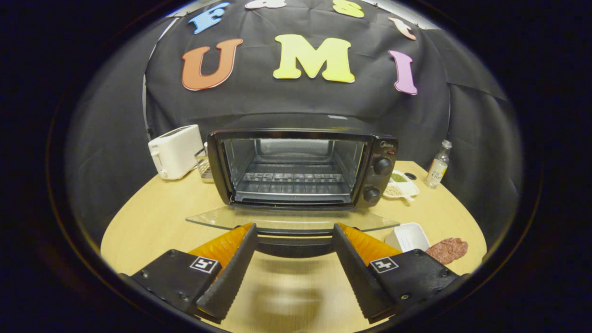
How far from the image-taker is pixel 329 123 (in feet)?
0.97

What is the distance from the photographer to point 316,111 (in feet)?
1.93

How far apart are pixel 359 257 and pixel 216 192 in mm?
390

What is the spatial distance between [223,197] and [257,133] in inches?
6.82

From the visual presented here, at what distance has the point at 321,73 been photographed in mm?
520

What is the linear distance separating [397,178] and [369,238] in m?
0.42

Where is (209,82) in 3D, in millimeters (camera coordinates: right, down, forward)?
(-377, -422, 490)

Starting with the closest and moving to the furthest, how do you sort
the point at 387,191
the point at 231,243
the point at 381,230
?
the point at 231,243, the point at 381,230, the point at 387,191

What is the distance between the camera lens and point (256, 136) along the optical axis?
230mm

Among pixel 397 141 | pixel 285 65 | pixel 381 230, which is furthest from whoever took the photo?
pixel 285 65

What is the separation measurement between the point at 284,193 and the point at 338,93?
52.1 cm

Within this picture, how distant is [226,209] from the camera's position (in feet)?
1.04

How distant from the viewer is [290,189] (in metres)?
0.33

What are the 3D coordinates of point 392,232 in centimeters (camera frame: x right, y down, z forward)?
(17.6, 13.9, 21.3)

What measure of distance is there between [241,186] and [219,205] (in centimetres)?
8.5

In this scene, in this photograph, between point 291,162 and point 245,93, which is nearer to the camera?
point 291,162

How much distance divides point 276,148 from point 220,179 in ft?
0.77

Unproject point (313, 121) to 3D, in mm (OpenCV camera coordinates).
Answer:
(37, -107, 302)

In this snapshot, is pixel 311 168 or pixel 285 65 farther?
pixel 285 65

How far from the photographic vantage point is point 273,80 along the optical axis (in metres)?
0.53

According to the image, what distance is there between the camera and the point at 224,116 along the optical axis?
56.4cm

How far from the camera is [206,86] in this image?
19.46 inches

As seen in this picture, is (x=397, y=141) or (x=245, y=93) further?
(x=245, y=93)
